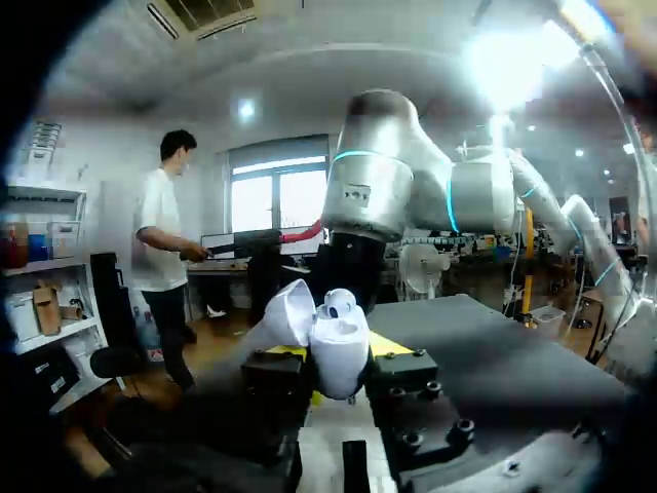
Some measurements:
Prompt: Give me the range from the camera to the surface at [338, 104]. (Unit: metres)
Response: Looks like 2.21 meters.

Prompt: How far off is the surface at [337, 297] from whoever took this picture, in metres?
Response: 0.11 meters or so.

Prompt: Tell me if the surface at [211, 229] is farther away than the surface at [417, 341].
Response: Yep.

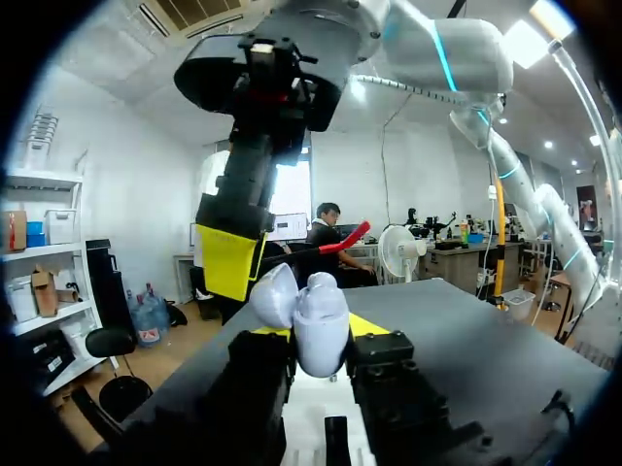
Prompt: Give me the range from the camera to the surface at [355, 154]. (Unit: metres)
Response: Looks like 2.82 meters.

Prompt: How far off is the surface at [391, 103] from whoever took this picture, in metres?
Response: 2.27 meters or so.

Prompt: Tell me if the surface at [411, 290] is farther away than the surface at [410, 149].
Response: Nope.

